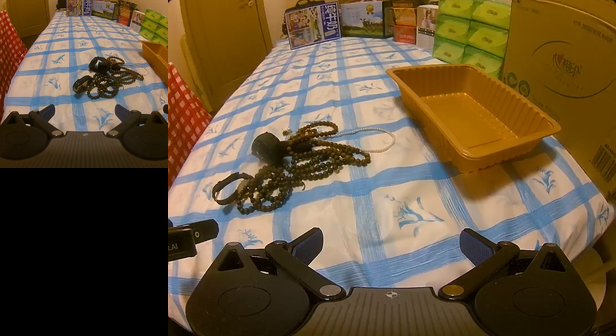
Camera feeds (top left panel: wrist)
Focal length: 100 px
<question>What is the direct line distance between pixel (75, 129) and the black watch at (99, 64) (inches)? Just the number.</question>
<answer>7.5</answer>
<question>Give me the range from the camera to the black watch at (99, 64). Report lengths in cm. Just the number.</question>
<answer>28.1</answer>
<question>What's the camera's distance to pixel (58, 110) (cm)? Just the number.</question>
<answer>21.8</answer>
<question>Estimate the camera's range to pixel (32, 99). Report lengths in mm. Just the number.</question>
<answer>230</answer>
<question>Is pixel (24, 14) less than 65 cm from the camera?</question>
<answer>no</answer>
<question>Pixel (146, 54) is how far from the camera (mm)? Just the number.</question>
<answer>359</answer>
